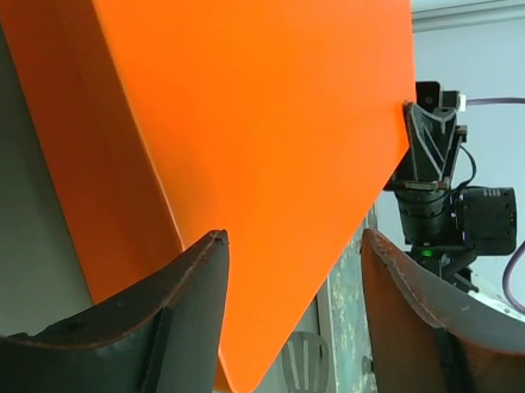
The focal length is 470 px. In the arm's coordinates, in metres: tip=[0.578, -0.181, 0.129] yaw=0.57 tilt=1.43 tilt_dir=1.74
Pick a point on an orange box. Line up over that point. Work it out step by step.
Orange box: at (211, 45)
Going straight down, the gripper lands at: (119, 249)
Offset right in the picture ≈ -0.010 m (measured in the arm's xy plane; from this camera angle, the point appears right of the landing spot)
Offset up in the picture ≈ 0.072 m
Picture right, in the arm's axes = (cos(yaw), sin(yaw)) = (cos(0.57), sin(0.57)) = (0.842, 0.540)
Picture up, in the arm's axes = (-sin(yaw), cos(yaw)) = (-0.540, 0.842)
Move = offset right × picture right + offset up × picture up = -0.010 × (0.842, 0.540) + 0.072 × (-0.540, 0.842) = (-0.047, 0.055) m
Target = tip + move = (0.578, -0.181) + (-0.047, 0.055) = (0.531, -0.126) m
Length of the move = √((-0.047)² + 0.055²) = 0.072 m
Lined up before moving (within 0.02 m)? 0.072 ≥ 0.02, so no
